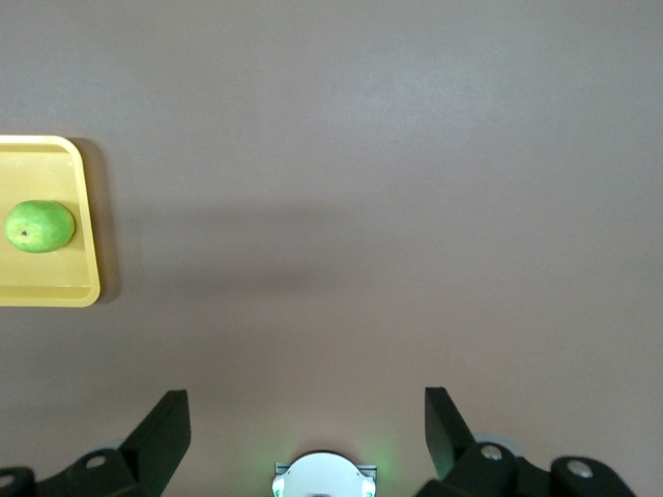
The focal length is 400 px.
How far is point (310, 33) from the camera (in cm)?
54.8
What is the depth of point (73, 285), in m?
0.652
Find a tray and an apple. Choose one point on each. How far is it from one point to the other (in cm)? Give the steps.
Tray: pixel (39, 166), depth ≈ 60.3 cm
Apple: pixel (37, 225), depth ≈ 56.1 cm
Gap across the image ≈ 9.7 cm
Depth gap = 60.3 − 56.1 = 4.2 cm
Total distance = √(gap across the image² + depth gap²) = √(9.7² + 4.2²) = 10.6 cm
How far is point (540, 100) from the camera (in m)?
0.560
